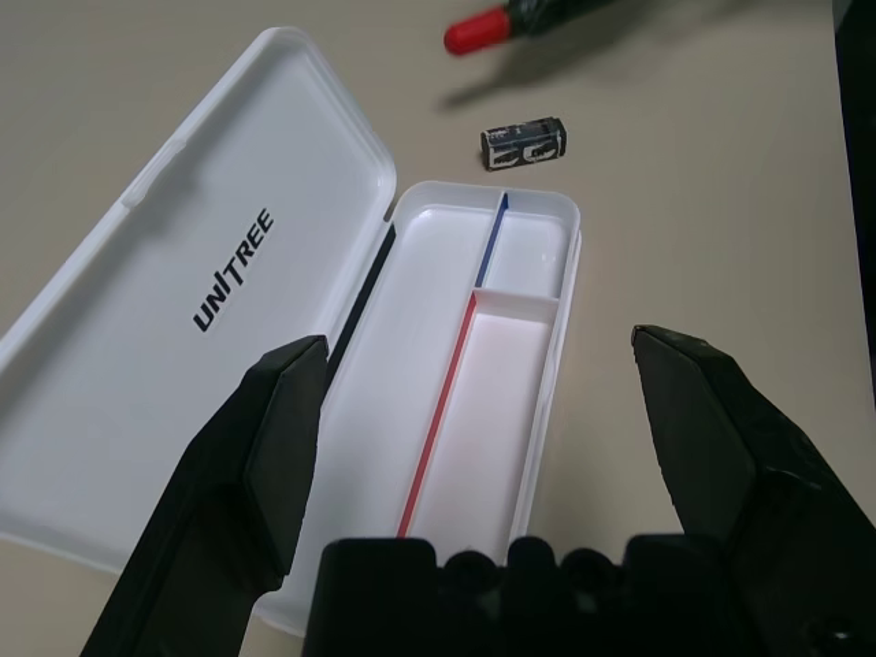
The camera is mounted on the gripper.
Prompt: With the camera held level facing north, which way from centre lies the lid, east or west?
Response: West.

Prompt: After rotating the image a quarter turn to the left, would the lid sit below or above the small dark block located at column 530, row 143?
Response: Below.

Prompt: Of the small dark block located at column 530, row 143 and the lid, is the small dark block located at column 530, row 143 the one that isn't nearer the camera?
Response: Yes.

Prompt: Turn the image upside down: which of the small dark block located at column 530, row 143 or the lid would now appear higher?
Response: The lid.

Prompt: In a depth map where nearer surfaces are rendered brighter, which of the small dark block located at column 530, row 143 or the lid would appear darker?
Response: The small dark block.

